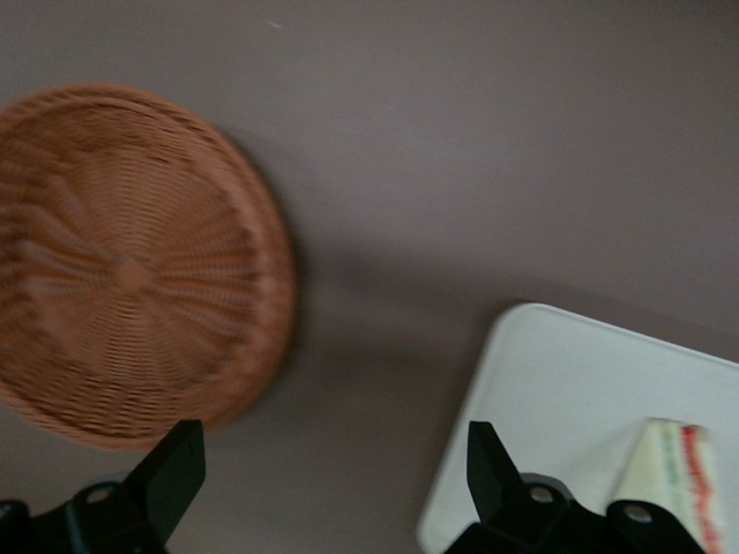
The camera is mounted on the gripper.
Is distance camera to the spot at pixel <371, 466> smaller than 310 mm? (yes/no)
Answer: no
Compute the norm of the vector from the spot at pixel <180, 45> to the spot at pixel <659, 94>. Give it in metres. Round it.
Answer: 0.38 m
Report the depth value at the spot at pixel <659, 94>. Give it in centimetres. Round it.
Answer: 34 cm
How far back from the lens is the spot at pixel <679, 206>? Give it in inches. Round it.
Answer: 14 in
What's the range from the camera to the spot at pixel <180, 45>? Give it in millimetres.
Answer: 361 mm
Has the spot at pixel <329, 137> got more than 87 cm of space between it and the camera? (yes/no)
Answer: no
